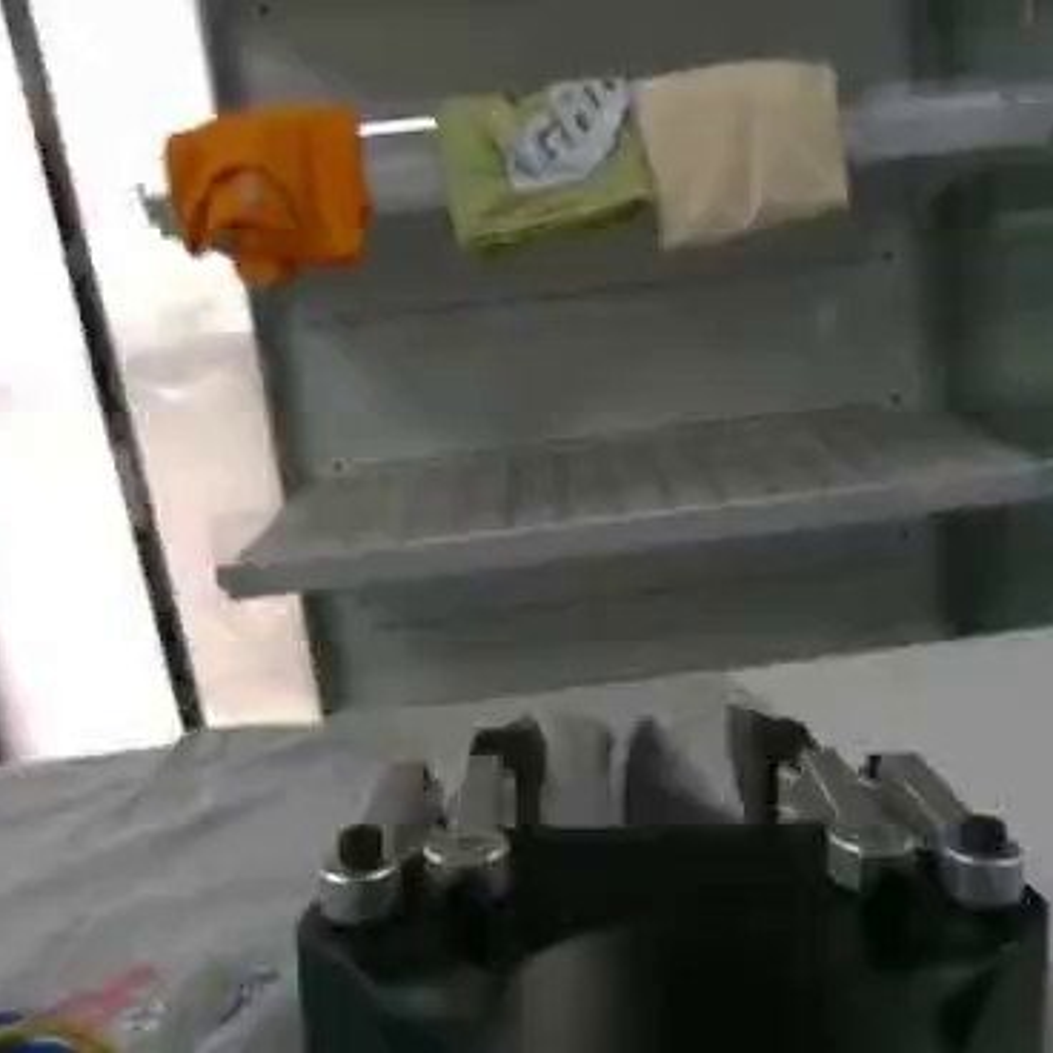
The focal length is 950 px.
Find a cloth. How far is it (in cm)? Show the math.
Location: (742, 118)
Endpoints: (649, 165), (838, 133)
Span in pixels = √((838 − 649)² + (165 − 133)²) = 192 px
Physical span ≈ 18.6 cm
Depth = focal length × physical span ÷ span in pixels = 950 × 18.6 ÷ 192 = 92.0 cm
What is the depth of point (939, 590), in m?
1.393
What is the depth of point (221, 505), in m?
1.561
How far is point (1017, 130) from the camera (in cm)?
93.7
